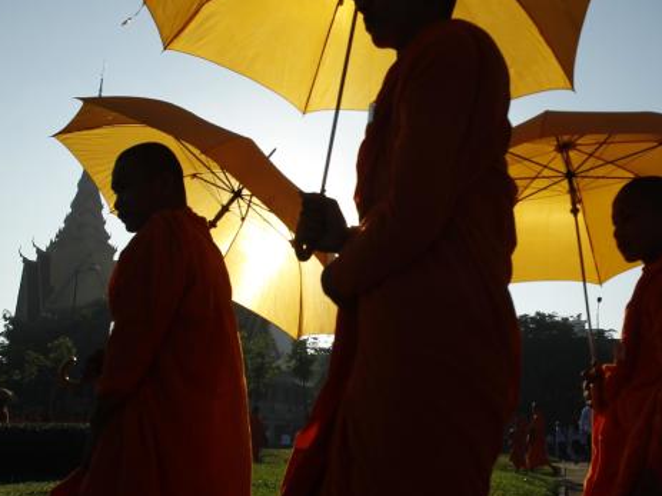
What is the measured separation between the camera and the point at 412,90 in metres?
2.32

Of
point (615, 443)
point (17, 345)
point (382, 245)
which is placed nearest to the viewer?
point (382, 245)

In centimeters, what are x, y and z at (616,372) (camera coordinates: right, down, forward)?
(117, 51, 389)

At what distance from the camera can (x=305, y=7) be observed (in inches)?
192

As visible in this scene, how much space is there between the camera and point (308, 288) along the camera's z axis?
724cm

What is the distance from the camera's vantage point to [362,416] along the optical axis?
2.19 metres

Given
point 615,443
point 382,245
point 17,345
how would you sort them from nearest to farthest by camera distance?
point 382,245
point 615,443
point 17,345

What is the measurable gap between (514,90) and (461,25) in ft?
8.12

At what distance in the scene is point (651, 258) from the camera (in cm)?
398

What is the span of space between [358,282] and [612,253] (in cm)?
511

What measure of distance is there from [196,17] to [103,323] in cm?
6633

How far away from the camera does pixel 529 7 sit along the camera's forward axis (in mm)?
4238

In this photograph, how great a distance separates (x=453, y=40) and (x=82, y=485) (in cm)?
220

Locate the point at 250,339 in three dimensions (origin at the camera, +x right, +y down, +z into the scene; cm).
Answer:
(-467, 544, 5921)

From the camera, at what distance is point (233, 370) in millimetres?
3886

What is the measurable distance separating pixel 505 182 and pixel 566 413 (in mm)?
70168

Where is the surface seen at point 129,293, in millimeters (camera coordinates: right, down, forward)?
(-739, 169, 3750)

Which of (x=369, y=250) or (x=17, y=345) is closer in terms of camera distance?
(x=369, y=250)

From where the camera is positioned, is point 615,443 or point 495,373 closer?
point 495,373

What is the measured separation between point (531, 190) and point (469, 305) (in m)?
4.77

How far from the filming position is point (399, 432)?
2.13 metres

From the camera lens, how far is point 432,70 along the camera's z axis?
2323mm

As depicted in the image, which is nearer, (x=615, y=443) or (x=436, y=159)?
(x=436, y=159)
